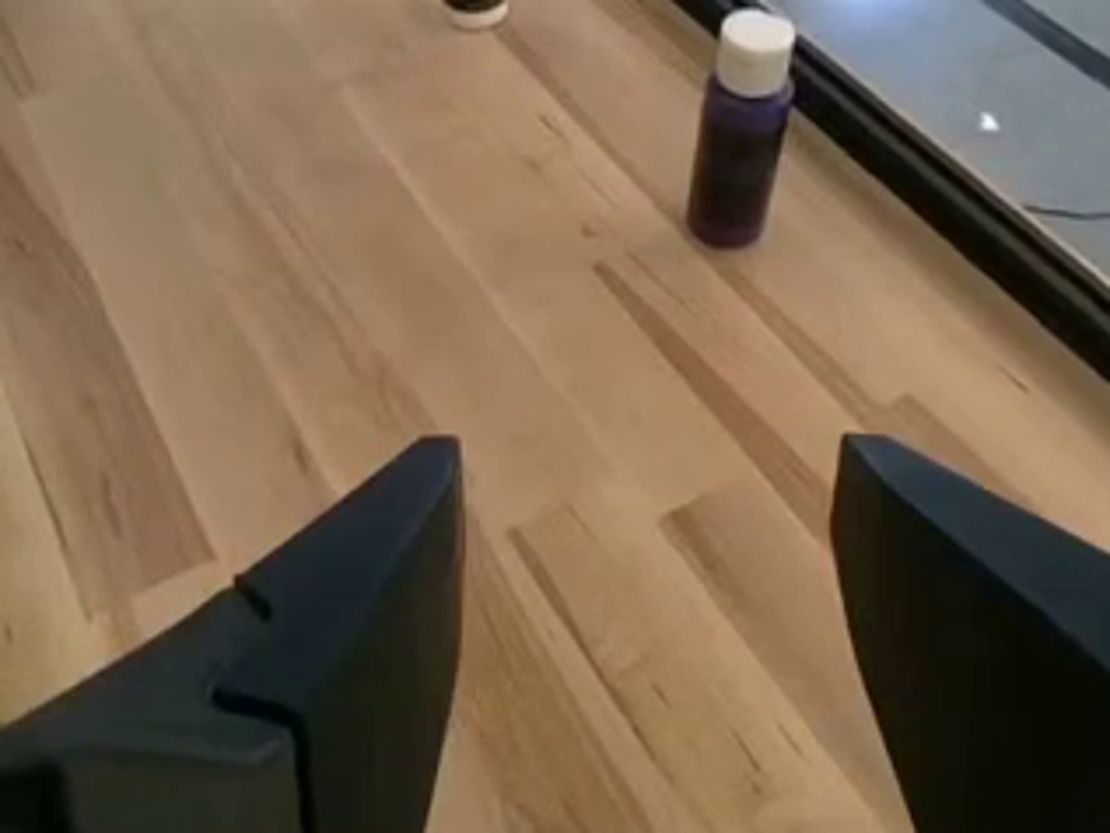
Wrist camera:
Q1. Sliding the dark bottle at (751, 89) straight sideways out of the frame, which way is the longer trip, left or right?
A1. Left

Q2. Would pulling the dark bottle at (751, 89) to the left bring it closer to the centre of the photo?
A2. Yes

